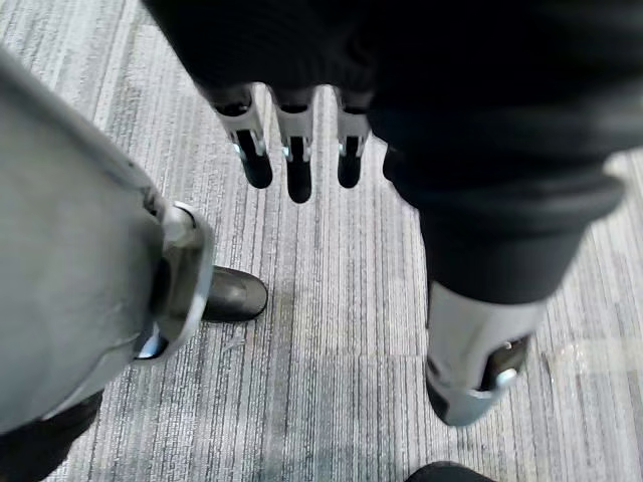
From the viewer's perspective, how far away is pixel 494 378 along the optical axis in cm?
7.1

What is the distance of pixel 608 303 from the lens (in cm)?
54.3

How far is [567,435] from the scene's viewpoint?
0.465 metres

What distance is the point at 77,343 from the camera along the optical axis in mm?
95

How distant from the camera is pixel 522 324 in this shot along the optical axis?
6.4 centimetres

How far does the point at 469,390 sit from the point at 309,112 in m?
0.111

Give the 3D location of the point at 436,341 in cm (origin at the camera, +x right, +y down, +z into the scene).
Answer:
(2.7, 2.3, 7.7)

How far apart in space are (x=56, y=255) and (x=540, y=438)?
0.605 meters

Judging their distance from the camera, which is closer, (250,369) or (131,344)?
(131,344)

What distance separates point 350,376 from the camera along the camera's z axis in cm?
41.5

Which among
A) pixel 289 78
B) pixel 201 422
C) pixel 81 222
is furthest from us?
pixel 201 422

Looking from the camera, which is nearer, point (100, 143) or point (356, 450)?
point (100, 143)

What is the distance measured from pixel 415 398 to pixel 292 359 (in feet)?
0.599

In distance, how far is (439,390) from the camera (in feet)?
0.272

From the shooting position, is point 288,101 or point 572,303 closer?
point 288,101

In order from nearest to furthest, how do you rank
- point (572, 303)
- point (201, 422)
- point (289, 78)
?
point (289, 78)
point (201, 422)
point (572, 303)

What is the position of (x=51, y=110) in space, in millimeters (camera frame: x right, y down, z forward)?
(-82, -41, 89)

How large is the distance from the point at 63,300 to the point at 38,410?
0.032 metres

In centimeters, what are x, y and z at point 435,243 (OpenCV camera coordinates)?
(2.2, -0.1, 6.3)

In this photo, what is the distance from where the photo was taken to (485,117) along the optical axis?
4.7 cm

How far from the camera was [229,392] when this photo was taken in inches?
14.93

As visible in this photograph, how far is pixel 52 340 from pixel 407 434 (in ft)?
1.433

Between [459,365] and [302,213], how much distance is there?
0.398 metres
